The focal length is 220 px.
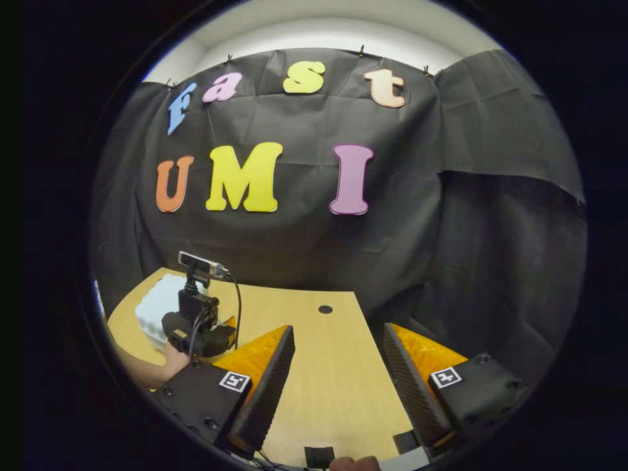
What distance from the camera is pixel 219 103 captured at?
2.330ft

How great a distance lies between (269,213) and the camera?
817mm

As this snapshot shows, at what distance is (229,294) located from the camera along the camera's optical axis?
2.613 ft

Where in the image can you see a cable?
(239,301)

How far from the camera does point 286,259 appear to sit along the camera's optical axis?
87.0cm

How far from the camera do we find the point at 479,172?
63.9 centimetres

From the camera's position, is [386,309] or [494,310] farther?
[386,309]

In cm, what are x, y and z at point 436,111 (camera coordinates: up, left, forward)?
(78.8, -63.9, 78.1)

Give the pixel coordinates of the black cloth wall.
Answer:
(481, 261)

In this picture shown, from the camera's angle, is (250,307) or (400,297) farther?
(400,297)

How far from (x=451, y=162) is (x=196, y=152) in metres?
1.210

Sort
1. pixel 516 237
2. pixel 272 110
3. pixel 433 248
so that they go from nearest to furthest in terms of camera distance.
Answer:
pixel 516 237, pixel 272 110, pixel 433 248

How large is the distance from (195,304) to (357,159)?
0.775 meters

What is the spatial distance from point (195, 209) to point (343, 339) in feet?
2.751

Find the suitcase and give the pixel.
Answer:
[155, 307]

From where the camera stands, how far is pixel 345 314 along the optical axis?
71.9cm

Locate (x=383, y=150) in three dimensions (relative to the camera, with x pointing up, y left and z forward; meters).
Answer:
(0.414, -0.286, 0.775)

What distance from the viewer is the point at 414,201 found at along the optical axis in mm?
861

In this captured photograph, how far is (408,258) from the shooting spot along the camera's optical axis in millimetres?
911

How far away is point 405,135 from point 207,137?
0.915m
